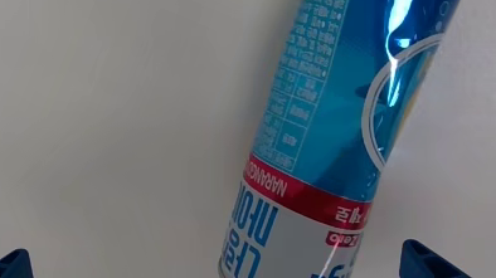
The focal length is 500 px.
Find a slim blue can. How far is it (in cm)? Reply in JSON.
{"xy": [341, 149], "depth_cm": 16.3}
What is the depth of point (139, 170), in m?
0.242
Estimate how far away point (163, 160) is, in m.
0.236
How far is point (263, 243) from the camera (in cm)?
17.7
